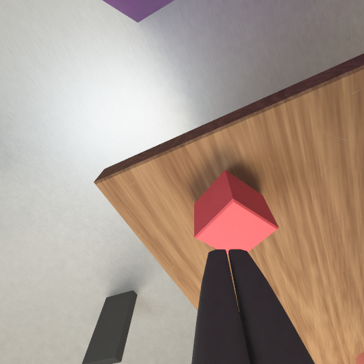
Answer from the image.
i need the depth for the cube near x=232, y=215
Measure in centimeters. Digits only. 14.0
how far is the spot at x=50, y=213 from the cube near x=232, y=215 in real life
Measure in centimeters. Digits only. 125.9
Guess how far the spot at x=153, y=199 is from the lens. Measure in centimeters. Digits only. 19.0
camera to the spot at x=317, y=335 longer than camera to the spot at x=357, y=182? Yes
Is the camera closer to the spot at x=330, y=330 than to the spot at x=325, y=284? No
If you measured straight from the spot at x=330, y=330 to the spot at x=317, y=335 with a ruler, what would you get? Measure in centimeters. Digits only. 2.3
How far is the spot at x=50, y=213 from me, looking through this camera? Measure in centimeters. Digits only. 114.6
